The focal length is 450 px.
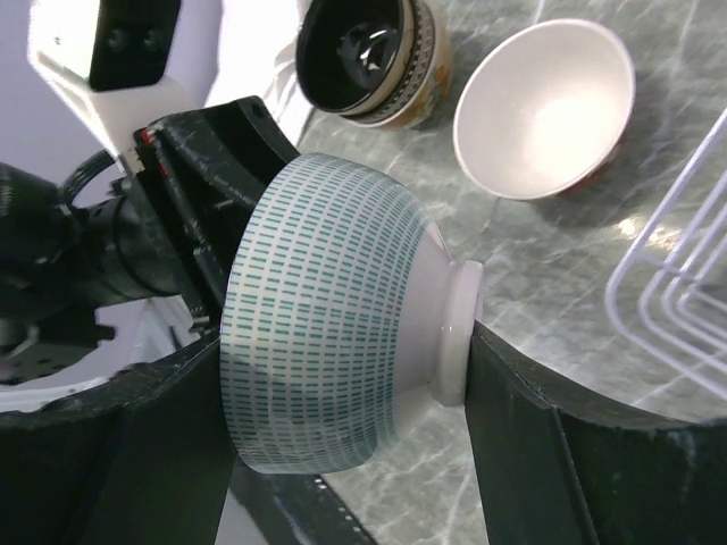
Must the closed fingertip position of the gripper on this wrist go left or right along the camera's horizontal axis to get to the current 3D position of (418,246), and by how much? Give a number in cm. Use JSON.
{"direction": "right", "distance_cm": 1.9}

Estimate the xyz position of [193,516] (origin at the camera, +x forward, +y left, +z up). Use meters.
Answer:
(0.100, 0.040, -0.056)

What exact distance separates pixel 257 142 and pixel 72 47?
7.4 centimetres

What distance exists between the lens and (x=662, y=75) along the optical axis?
29.3cm

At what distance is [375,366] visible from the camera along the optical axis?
0.114m

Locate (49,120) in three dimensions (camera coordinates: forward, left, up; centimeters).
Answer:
(59.5, 43.5, 20.1)

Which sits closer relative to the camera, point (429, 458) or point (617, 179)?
point (617, 179)

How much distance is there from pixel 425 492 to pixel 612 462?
37.5 cm

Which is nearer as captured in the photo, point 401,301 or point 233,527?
point 401,301

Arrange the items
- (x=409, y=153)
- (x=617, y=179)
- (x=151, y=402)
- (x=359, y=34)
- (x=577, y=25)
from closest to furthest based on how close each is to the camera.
(x=151, y=402) → (x=577, y=25) → (x=617, y=179) → (x=359, y=34) → (x=409, y=153)

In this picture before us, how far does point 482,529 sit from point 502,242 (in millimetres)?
228

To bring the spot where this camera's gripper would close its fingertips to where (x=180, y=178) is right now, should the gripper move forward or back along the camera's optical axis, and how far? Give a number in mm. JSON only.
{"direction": "forward", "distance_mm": 19}

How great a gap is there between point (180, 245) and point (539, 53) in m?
0.264

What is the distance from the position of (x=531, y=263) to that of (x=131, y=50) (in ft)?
0.937

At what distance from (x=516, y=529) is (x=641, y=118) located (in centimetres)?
30.2

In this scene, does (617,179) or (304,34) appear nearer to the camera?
(617,179)

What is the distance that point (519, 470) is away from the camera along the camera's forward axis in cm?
8.8

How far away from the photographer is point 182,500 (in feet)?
0.310

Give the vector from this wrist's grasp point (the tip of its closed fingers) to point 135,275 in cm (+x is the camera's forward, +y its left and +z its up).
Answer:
(5.9, 10.5, 1.6)

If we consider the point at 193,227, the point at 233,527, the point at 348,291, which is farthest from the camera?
the point at 233,527

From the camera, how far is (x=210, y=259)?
6.91 inches

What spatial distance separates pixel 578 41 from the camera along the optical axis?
0.913ft

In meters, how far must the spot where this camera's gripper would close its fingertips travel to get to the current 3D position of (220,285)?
0.064

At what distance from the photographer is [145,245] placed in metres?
0.198

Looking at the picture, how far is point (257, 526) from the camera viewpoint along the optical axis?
21.05 inches

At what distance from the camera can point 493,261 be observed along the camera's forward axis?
362mm

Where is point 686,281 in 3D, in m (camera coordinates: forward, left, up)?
(0.275, -0.196, -0.007)
